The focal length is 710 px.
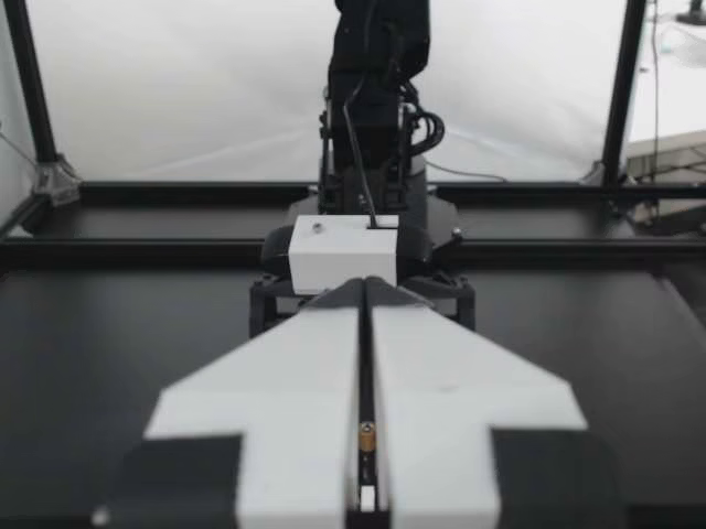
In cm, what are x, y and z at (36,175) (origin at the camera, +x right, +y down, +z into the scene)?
(-41.4, -10.4, 86.1)

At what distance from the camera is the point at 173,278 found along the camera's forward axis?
0.703 m

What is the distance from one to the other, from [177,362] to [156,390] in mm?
36

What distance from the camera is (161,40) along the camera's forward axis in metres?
0.817

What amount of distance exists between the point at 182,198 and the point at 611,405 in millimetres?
556

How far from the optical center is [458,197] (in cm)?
85.4

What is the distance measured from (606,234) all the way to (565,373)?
0.825 feet

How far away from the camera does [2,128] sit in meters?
0.793

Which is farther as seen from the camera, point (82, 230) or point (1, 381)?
point (82, 230)

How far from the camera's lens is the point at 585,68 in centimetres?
84.3

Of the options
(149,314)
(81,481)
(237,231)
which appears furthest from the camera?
(237,231)

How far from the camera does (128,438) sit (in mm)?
520

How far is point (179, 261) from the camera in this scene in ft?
2.403

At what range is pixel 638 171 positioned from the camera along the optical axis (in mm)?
977

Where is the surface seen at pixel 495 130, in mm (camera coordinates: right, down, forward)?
(151, -163, 878)

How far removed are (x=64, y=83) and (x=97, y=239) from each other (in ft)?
0.745

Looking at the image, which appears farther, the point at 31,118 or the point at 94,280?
the point at 31,118

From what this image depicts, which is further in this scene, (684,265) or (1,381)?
(684,265)

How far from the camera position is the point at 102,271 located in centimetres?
71.6

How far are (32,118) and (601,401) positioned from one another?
713 millimetres

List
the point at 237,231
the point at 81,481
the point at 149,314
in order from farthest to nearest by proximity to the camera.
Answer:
1. the point at 237,231
2. the point at 149,314
3. the point at 81,481

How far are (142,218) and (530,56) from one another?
49.3 centimetres

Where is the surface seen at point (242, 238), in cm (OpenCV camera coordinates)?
(-14.1, -2.3, 74.6)
